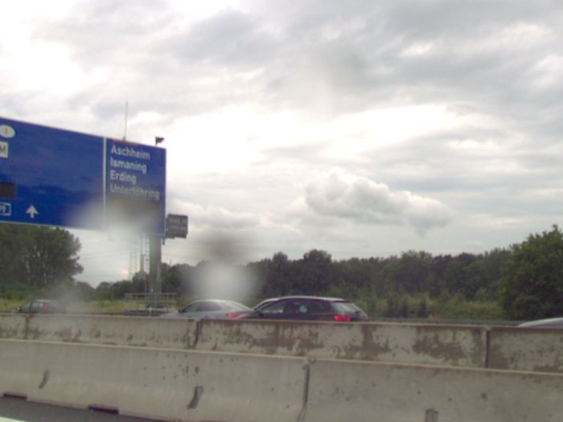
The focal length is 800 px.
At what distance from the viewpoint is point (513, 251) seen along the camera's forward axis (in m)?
58.2

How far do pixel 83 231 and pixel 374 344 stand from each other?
38.0m

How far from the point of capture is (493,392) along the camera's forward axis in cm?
639

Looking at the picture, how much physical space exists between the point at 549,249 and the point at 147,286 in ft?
92.3

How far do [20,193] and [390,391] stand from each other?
135 ft

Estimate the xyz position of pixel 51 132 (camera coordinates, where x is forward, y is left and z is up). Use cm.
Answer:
(4695, 1326, 435)

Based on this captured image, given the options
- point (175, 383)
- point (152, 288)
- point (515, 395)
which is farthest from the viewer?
point (152, 288)

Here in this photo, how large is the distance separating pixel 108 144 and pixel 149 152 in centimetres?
328

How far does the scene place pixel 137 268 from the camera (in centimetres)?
5509

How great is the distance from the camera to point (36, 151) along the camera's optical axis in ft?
151

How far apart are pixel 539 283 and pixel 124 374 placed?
50.0 m

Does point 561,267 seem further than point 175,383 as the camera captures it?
Yes

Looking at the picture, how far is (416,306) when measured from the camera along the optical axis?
79.1 meters

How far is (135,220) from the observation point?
50985 mm

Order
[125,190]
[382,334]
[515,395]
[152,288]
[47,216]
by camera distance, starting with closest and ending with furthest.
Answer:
[515,395], [382,334], [47,216], [125,190], [152,288]

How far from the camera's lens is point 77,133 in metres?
47.6

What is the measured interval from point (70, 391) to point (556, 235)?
52.5 metres

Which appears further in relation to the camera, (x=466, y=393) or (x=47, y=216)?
(x=47, y=216)

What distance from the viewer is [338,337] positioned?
42.2 ft

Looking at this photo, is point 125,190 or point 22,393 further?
point 125,190

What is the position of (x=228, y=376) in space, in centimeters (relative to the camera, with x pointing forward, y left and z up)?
(836, 55, -170)

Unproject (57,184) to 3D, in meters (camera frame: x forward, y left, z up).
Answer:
(46.93, 13.00, 1.45)

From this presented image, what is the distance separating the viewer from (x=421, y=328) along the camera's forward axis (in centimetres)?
1187
